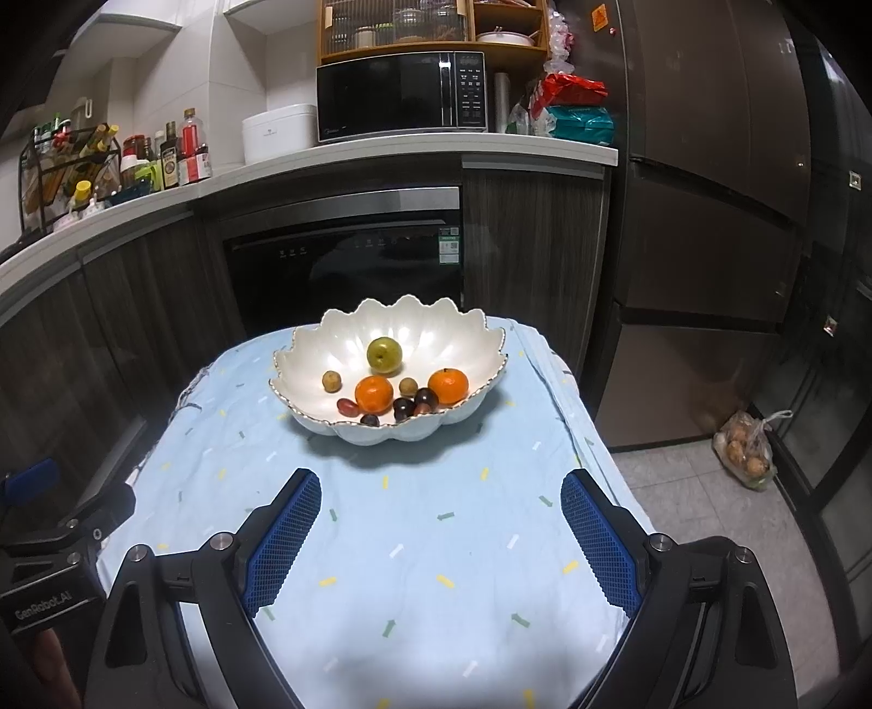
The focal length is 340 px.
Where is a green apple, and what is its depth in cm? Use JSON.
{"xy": [382, 353], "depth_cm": 42.5}
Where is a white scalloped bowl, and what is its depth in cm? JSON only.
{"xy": [437, 336], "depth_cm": 48.7}
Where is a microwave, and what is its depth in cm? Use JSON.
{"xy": [416, 92], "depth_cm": 61.7}
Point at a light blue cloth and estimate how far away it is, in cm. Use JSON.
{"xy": [483, 604], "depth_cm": 20.5}
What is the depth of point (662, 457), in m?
0.883
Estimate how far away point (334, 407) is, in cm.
39.5
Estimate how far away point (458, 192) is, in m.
0.618
